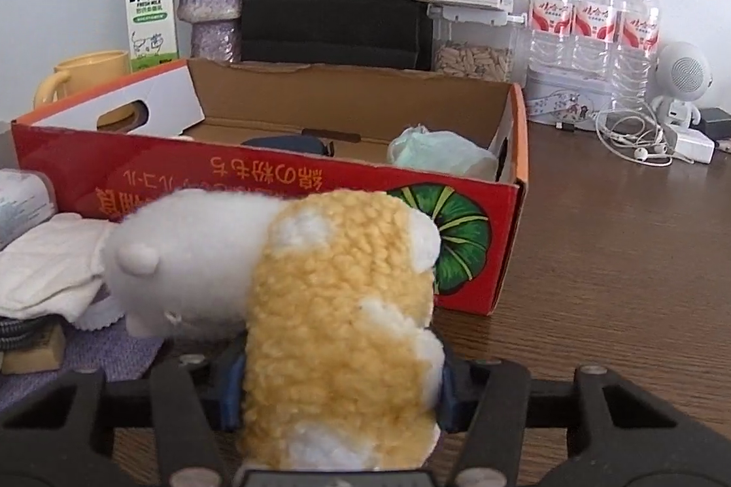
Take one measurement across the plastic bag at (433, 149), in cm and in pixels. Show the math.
Real size: about 6.3 cm
Edges: (390, 143), (496, 159)
Size in the image = sqrt((496 - 390)^2 + (159 - 143)^2) = 107 px
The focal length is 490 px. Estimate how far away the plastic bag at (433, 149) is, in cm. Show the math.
Depth = focal length * real size / size in the image = 490 * 6.3 / 107 = 28.9 cm
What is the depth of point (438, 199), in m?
0.204
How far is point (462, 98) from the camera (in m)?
0.397
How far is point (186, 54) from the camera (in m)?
0.718
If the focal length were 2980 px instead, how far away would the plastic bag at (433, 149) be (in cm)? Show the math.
Depth = focal length * real size / size in the image = 2980 * 6.3 / 107 = 175.5 cm
